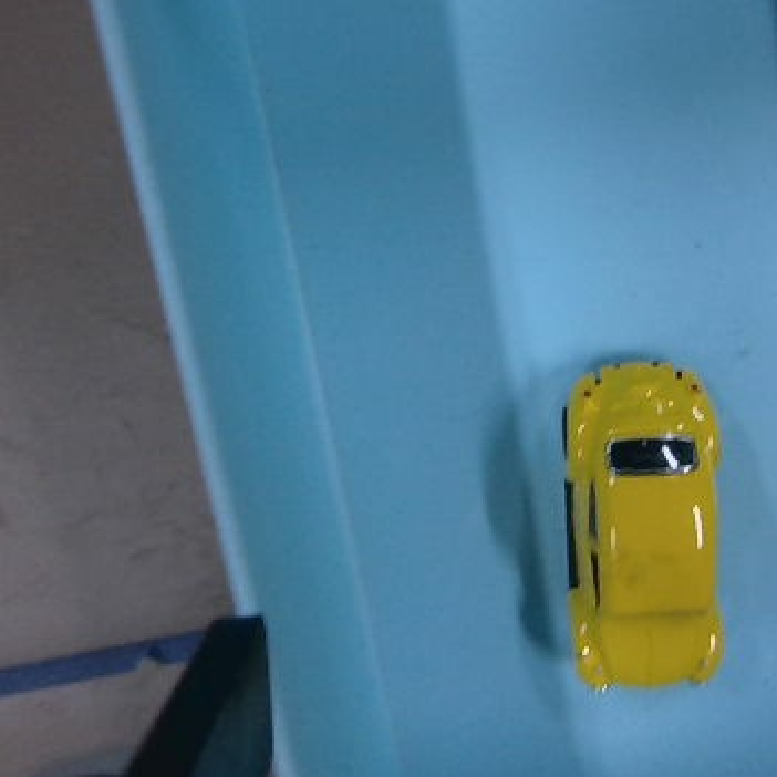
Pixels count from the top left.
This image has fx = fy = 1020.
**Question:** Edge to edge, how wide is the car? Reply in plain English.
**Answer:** Something like 4.4 cm.

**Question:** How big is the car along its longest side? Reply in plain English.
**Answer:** It comes to about 9.5 cm.

